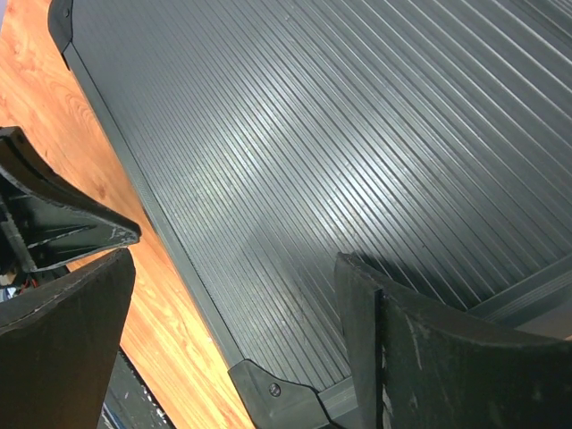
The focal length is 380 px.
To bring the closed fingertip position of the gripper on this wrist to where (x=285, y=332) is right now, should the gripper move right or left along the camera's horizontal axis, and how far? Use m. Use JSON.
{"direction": "right", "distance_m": 0.020}

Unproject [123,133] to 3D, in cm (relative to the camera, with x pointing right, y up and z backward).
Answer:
(-9.3, 4.7, -21.2)

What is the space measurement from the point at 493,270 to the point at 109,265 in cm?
12.4

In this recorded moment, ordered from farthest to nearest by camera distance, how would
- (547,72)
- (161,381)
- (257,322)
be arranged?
(161,381) > (257,322) > (547,72)

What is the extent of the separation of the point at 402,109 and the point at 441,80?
0.015m

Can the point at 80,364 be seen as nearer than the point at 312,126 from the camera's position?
Yes

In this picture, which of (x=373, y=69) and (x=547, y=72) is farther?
(x=373, y=69)

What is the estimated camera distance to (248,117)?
17.4cm

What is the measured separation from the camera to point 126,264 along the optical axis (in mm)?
136

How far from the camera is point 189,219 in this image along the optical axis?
0.623 feet

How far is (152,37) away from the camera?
0.201m

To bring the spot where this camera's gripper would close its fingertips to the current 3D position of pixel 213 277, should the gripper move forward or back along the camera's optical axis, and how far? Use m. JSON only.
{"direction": "forward", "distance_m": 0.034}

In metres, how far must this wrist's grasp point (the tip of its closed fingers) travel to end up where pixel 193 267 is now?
0.048

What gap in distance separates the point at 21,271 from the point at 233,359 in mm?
197

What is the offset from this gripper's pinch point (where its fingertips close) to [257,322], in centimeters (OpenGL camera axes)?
(0.8, -3.1, -2.2)

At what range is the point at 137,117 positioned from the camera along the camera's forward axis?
207 mm

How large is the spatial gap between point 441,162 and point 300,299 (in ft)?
0.245

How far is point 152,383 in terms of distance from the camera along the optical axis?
1.179ft

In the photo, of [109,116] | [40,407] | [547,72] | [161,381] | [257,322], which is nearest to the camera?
[40,407]

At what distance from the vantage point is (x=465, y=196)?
0.436 ft

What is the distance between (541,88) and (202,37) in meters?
0.143

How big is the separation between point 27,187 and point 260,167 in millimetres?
178

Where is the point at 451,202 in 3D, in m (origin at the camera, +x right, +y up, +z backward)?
(0.055, 0.004, -0.135)

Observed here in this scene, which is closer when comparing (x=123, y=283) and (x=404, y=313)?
(x=404, y=313)

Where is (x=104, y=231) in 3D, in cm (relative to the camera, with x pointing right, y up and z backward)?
(-14.1, -1.4, -28.5)

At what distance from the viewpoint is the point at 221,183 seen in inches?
7.11

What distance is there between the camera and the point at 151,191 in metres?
0.202
